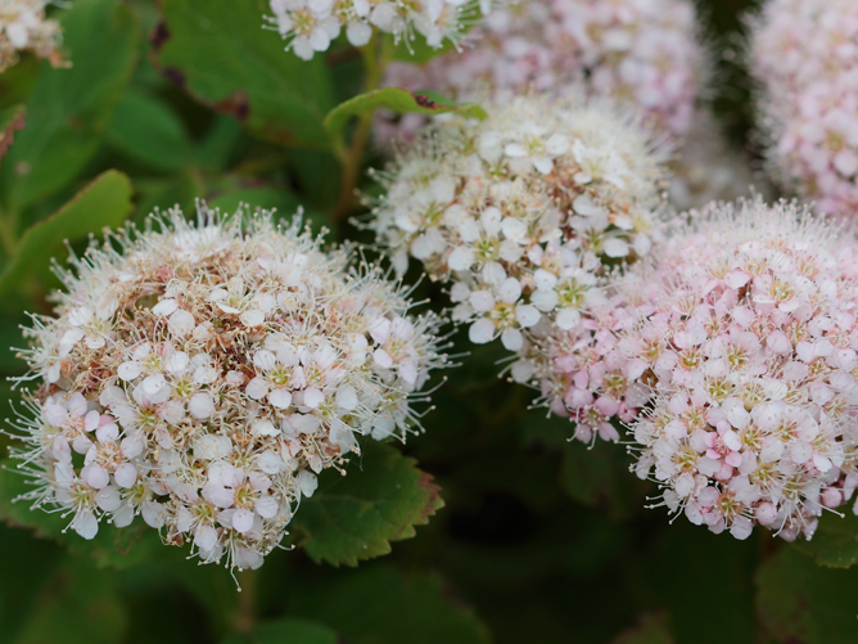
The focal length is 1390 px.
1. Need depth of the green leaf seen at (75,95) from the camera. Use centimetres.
Around 18.0 cm
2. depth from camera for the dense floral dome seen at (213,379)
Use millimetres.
Around 135 mm
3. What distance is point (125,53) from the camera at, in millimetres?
Around 178 mm
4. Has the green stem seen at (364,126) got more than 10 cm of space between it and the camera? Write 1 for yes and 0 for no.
1
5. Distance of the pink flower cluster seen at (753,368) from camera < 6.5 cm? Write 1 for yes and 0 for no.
0
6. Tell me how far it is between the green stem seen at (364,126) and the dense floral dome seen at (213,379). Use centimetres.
Around 4.9 cm
